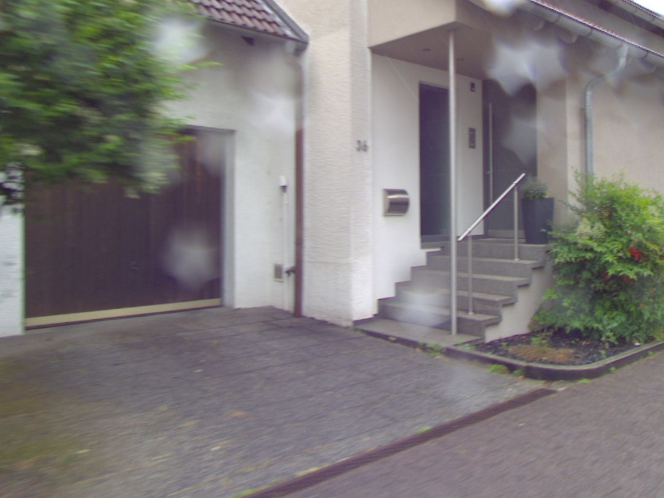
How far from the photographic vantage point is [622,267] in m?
6.33

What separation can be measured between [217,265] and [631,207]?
5143 mm

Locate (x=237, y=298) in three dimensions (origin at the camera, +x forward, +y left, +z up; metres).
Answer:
(8.21, 1.25, -0.63)

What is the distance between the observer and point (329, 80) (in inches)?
289

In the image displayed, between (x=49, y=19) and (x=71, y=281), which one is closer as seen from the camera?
(x=49, y=19)

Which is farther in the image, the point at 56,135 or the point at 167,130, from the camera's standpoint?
the point at 167,130

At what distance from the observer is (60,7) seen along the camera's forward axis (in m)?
2.66

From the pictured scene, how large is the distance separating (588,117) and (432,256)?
268 cm

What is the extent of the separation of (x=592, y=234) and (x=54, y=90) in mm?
5739

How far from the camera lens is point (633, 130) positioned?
8.77 metres

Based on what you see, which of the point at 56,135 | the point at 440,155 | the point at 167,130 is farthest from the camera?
the point at 440,155

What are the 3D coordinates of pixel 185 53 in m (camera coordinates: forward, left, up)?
(7.52, 1.83, 2.36)

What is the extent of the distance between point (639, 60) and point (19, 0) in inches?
333

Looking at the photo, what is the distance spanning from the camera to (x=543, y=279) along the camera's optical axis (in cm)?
723

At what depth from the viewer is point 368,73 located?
7255 mm

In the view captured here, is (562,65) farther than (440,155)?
No

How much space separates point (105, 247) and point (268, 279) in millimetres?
2204

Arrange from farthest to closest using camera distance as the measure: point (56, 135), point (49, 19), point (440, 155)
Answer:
point (440, 155) → point (56, 135) → point (49, 19)

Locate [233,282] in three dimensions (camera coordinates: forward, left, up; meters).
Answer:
(8.26, 1.32, -0.42)

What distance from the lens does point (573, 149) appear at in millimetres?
7666

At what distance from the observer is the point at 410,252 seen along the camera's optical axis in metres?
7.96

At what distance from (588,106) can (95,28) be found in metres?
6.68

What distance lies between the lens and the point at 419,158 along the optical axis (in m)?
9.78
